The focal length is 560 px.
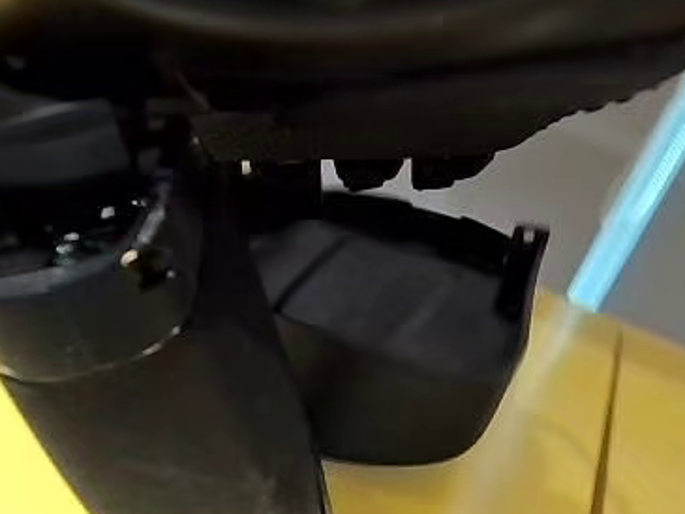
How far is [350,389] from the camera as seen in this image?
0.151 m

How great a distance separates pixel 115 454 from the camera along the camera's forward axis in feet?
0.189

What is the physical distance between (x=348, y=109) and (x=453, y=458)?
145mm

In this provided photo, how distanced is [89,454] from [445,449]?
0.135m

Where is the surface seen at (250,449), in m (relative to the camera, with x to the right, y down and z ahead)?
(-0.010, 0.021, 0.061)

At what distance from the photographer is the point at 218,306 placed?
56 millimetres

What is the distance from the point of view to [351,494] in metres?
0.155

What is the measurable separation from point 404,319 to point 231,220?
12.1 cm

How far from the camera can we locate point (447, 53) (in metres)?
0.058

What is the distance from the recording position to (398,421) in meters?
0.158

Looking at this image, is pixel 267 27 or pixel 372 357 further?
pixel 372 357

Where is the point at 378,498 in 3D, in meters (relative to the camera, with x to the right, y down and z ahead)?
(0.010, 0.069, 0.157)

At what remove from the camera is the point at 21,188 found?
0.181 ft

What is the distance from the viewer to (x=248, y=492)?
0.205 ft

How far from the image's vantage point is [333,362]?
0.493 feet

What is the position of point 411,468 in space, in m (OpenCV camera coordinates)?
(0.022, 0.066, 0.173)

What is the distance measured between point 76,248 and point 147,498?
29 millimetres

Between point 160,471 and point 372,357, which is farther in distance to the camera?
point 372,357

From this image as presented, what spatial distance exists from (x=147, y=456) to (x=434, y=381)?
0.343 ft

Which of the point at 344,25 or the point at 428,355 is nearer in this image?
the point at 344,25
